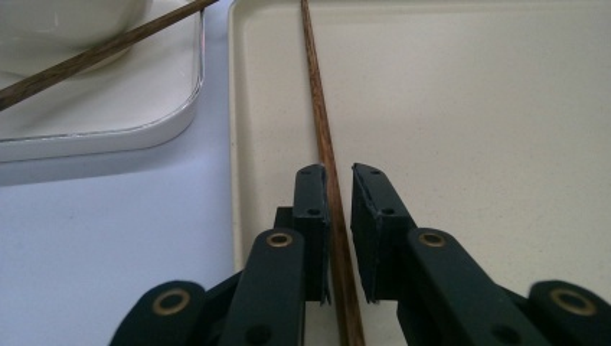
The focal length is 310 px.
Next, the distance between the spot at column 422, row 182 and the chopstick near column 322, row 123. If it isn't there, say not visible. It's about 2.1 inches.
